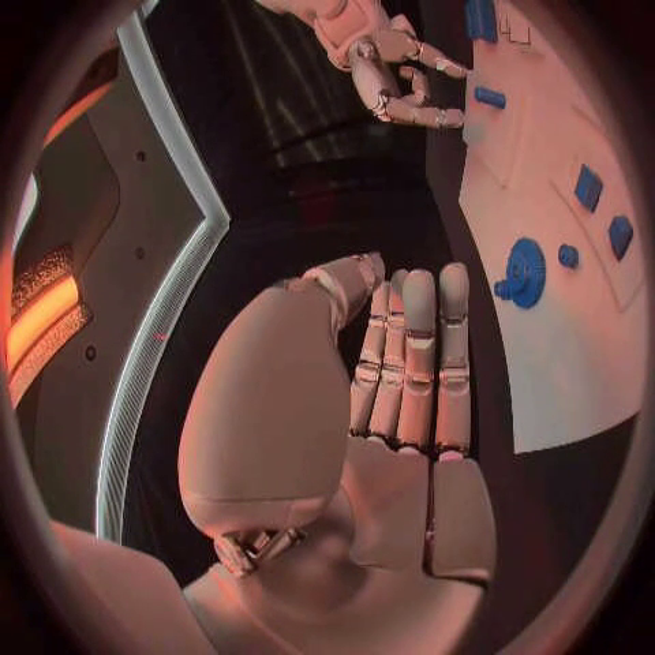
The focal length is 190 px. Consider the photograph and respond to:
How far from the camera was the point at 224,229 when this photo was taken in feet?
4.34

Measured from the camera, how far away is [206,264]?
4.057ft

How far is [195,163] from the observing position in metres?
1.00

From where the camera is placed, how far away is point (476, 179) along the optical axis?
0.22m

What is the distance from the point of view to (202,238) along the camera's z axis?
117.8cm

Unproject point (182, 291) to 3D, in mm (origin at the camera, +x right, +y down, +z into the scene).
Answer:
(-1102, -218, 1103)

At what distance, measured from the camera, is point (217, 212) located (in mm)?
1241

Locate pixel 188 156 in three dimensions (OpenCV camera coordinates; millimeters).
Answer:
(-1105, -1083, 944)

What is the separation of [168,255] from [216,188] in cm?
59.1

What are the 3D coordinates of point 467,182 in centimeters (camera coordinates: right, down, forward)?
(27.7, -23.4, 26.0)

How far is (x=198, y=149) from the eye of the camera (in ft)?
3.25

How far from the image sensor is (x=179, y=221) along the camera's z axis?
40.14 inches

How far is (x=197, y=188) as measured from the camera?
1069mm
